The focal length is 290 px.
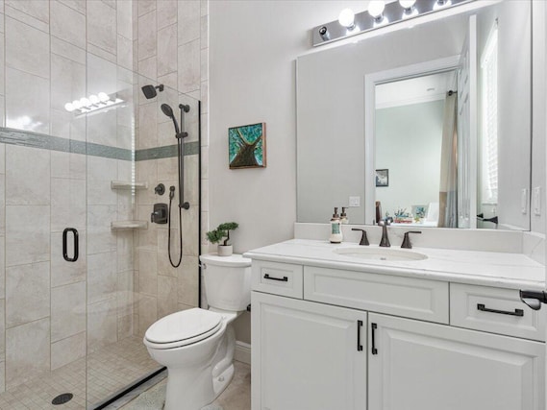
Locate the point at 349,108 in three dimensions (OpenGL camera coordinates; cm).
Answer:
(45, 58, -175)

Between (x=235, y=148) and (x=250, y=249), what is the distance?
0.74m

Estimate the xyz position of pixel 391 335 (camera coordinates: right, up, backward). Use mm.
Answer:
(453, -501, -1124)

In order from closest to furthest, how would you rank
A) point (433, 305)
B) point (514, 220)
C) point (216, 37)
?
point (433, 305), point (514, 220), point (216, 37)

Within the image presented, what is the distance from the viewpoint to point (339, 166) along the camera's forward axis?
1.78 meters

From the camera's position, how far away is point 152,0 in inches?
101

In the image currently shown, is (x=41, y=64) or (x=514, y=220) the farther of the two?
(x=41, y=64)

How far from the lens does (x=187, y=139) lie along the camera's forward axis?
227 centimetres

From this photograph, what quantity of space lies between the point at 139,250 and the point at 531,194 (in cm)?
237

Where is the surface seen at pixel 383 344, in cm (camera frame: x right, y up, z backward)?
(43, -54, -114)

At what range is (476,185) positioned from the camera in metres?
1.47

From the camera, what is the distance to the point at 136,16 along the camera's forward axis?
266 cm

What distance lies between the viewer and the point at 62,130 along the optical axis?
2047 mm

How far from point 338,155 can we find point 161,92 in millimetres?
1403

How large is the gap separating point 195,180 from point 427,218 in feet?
5.34

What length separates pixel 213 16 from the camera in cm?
225

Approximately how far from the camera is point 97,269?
206 centimetres

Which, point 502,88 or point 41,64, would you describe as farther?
point 41,64

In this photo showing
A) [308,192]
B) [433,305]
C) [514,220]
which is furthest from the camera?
[308,192]

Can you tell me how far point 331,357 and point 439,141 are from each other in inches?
47.0

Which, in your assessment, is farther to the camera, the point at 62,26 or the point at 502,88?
the point at 62,26

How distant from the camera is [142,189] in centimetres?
213

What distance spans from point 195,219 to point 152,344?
3.37 feet
